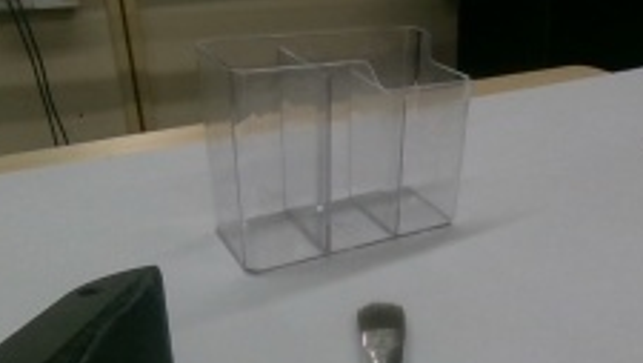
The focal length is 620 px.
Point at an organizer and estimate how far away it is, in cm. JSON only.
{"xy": [332, 107], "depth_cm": 28.2}
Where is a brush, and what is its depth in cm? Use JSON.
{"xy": [381, 315], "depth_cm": 27.5}
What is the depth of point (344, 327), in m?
0.275
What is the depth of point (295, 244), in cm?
30.8
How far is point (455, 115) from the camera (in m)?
0.323
